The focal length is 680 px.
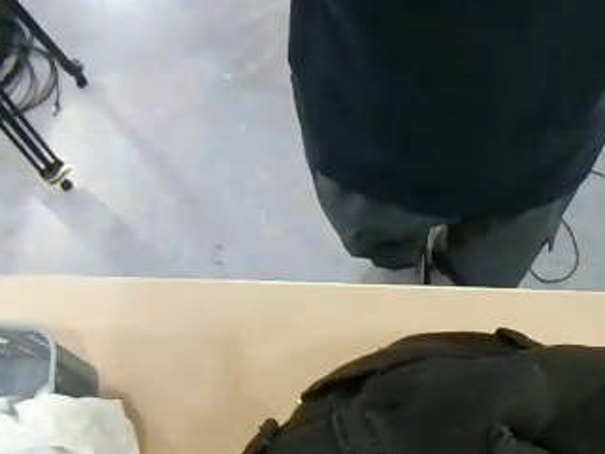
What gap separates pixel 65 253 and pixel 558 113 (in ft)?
4.319

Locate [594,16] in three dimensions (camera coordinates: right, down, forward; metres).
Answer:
(0.203, -0.158, 0.446)

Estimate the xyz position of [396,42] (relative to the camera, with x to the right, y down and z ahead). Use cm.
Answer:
(6.6, -13.8, 49.3)

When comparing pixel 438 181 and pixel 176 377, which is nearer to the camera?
pixel 176 377

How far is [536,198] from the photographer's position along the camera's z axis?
2.355 feet

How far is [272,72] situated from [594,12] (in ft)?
4.393

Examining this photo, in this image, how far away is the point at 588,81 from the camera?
529 millimetres

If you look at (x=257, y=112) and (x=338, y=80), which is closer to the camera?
(x=338, y=80)

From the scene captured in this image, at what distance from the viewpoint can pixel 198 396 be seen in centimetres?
61.5

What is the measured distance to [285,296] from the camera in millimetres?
642

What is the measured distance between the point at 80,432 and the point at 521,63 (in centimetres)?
43.4

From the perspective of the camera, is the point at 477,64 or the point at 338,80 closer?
the point at 477,64

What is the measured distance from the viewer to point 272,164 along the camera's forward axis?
1639mm

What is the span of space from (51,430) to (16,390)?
6.95 inches

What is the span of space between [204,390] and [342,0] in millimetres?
362

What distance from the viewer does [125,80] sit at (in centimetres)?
174.9

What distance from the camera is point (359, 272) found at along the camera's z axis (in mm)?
1534

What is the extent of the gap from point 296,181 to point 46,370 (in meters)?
1.052

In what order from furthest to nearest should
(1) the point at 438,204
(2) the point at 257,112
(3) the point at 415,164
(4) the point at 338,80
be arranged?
(2) the point at 257,112
(1) the point at 438,204
(3) the point at 415,164
(4) the point at 338,80

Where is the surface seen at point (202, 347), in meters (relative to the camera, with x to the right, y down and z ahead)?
(-0.095, 0.111, 0.630)

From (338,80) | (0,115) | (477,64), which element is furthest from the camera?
(0,115)

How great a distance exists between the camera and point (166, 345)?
24.92 inches

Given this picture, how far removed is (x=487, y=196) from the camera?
701 mm
